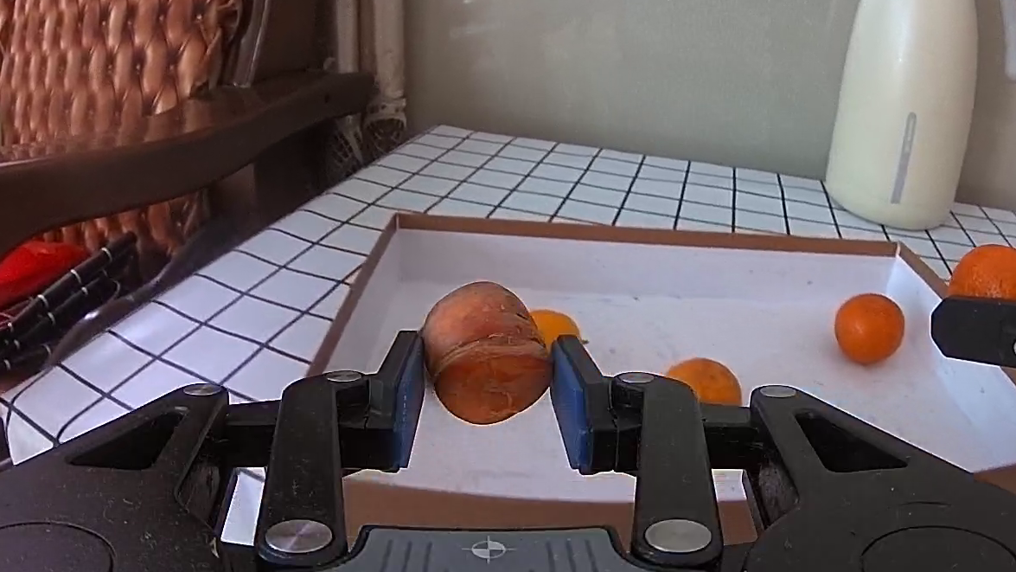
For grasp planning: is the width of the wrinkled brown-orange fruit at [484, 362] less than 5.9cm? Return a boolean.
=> true
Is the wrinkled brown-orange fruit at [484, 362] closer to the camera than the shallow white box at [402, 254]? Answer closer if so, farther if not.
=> closer
